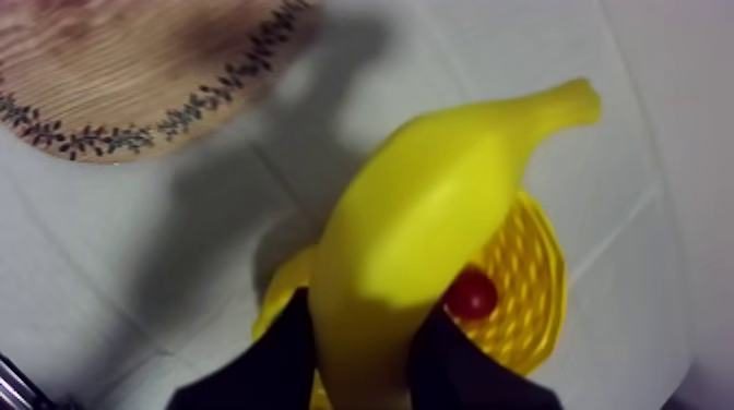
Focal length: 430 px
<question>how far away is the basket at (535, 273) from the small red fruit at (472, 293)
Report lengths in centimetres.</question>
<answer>5.6</answer>
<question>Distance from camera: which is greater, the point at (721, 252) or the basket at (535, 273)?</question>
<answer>point at (721, 252)</answer>
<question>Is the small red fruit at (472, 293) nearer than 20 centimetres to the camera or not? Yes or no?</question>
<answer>no</answer>
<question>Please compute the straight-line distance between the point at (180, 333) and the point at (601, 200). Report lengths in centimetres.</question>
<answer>42.0</answer>
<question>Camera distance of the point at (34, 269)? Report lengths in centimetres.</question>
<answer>25.3</answer>
